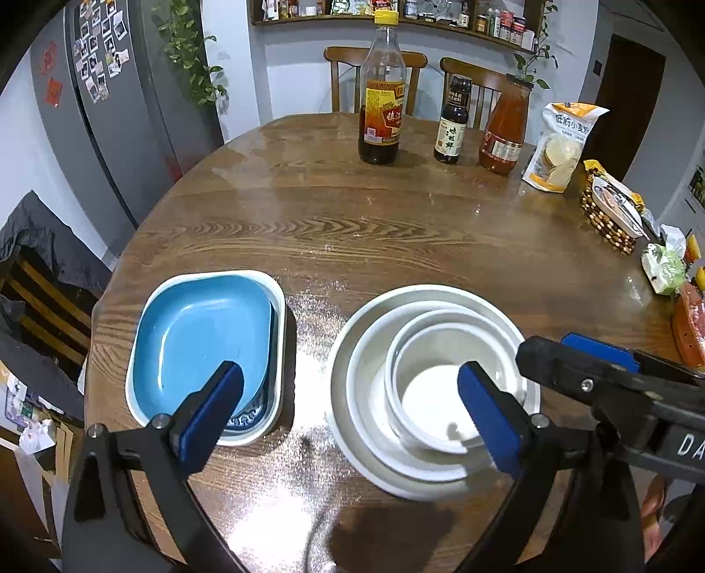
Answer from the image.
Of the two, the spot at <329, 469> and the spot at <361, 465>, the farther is the spot at <329, 469>.
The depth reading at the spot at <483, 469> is 0.116 meters.
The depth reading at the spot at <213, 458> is 0.160 meters.
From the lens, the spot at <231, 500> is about 0.141 meters away.
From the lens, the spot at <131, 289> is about 0.248 meters away.
